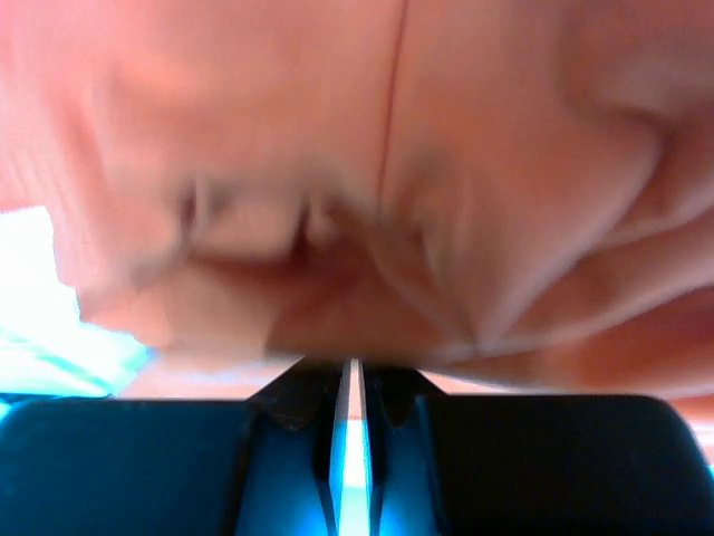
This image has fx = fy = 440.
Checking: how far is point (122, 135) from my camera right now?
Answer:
9.8 cm
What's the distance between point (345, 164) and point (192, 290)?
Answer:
5.8 cm
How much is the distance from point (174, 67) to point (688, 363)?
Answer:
14.3 cm
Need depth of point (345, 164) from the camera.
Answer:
10.3 cm
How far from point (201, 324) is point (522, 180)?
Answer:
9.6 cm
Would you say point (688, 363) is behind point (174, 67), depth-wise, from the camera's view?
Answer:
yes
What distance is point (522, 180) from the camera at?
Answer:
9.6 cm
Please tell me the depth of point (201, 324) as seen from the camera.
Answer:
13.1 cm
